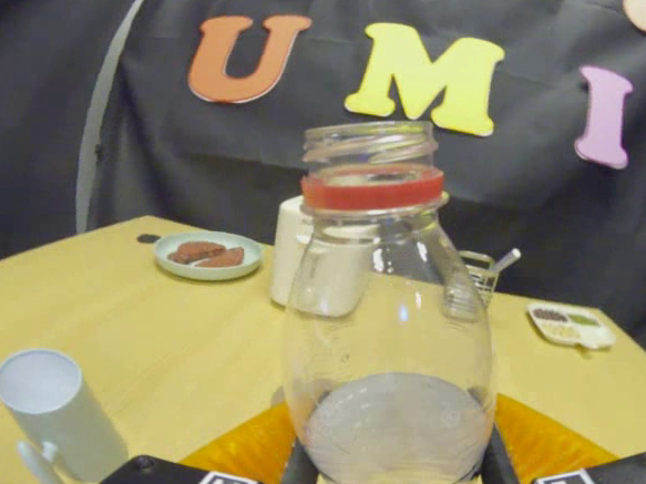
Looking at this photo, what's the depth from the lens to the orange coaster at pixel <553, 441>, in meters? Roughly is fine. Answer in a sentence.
Looking through the camera, the orange coaster at pixel <553, 441> is about 0.08 m away.

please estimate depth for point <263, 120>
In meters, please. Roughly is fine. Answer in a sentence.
The depth of point <263, 120> is 0.85 m.

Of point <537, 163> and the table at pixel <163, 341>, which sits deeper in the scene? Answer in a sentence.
Between the table at pixel <163, 341> and point <537, 163>, the one that lies farther from the camera is point <537, 163>.

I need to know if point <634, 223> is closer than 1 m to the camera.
yes

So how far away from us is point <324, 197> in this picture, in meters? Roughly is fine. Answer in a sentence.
The camera is separated from point <324, 197> by 0.08 m.

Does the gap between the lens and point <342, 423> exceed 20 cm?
no

